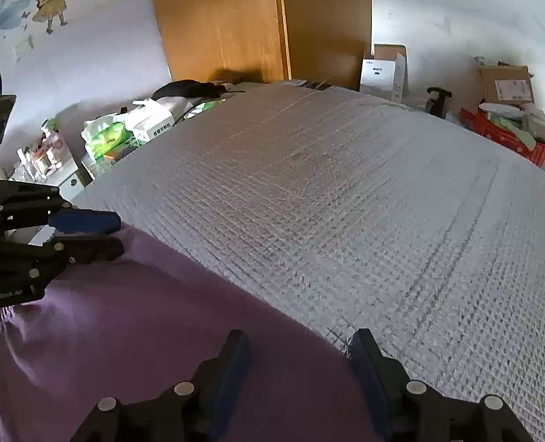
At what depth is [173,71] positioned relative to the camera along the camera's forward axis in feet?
3.924

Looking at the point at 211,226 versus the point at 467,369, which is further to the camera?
the point at 211,226

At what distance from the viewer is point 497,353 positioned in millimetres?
93

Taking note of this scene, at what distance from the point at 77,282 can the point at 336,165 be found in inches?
8.93

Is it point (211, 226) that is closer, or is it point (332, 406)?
point (332, 406)

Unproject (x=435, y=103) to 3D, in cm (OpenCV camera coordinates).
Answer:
(64.3, -52.0, 90.1)

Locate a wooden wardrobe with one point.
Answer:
(224, 16)

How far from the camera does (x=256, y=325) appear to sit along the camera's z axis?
0.126 meters

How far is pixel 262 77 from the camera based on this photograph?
84.4 cm

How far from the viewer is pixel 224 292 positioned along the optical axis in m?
0.143

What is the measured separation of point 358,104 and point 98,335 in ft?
1.169

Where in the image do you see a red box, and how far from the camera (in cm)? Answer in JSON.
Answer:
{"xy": [501, 131], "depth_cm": 58.4}

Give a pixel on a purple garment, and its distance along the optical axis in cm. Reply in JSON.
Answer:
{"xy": [149, 352], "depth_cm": 12.2}

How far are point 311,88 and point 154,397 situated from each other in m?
0.411

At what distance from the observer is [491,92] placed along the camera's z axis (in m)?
0.622

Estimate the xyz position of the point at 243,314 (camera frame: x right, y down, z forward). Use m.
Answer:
(-0.015, 0.047, 0.132)

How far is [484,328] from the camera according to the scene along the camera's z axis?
0.105 m

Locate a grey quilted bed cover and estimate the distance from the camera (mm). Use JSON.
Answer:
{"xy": [370, 219], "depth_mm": 171}

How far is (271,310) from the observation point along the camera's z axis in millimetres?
132

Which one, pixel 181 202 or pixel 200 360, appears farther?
pixel 181 202

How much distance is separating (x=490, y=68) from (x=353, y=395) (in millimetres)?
1076
